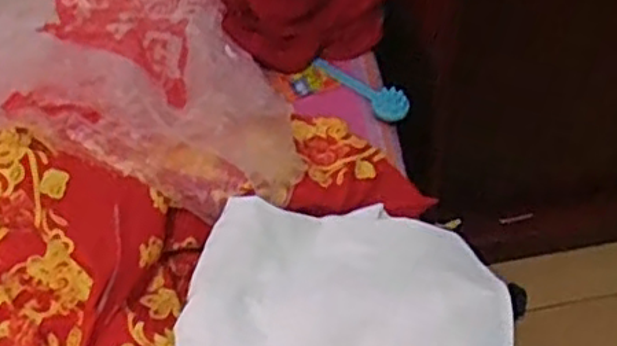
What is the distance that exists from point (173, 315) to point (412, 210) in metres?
0.36

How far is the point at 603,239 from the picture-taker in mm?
1590

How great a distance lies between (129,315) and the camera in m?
0.94

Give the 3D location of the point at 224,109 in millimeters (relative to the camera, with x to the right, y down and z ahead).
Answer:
(-105, -80, 1000)

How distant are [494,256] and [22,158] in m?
0.99

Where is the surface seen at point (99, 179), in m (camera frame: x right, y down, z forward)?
(-0.243, 0.007, 0.924)

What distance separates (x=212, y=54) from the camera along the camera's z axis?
3.209 ft

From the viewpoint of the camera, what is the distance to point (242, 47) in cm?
119.9

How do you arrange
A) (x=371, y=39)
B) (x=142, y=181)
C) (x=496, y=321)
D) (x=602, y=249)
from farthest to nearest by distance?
(x=602, y=249)
(x=371, y=39)
(x=142, y=181)
(x=496, y=321)

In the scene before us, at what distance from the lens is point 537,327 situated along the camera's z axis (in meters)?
1.49

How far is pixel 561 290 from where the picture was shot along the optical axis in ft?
5.06

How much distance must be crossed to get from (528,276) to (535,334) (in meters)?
0.13

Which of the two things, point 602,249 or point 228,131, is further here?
point 602,249

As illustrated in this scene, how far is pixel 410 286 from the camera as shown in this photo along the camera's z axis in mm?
889

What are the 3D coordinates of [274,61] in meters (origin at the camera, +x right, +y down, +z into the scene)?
(-0.055, -0.179, 1.270)

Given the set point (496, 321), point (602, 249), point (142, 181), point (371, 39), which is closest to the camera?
point (496, 321)

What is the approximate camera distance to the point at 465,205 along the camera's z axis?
1482 millimetres

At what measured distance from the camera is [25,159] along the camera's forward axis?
2.884 ft

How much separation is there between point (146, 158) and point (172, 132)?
0.05 meters

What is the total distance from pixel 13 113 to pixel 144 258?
0.791 ft

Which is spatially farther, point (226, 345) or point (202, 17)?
point (202, 17)

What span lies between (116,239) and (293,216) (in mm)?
209

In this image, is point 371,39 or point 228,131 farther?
point 371,39
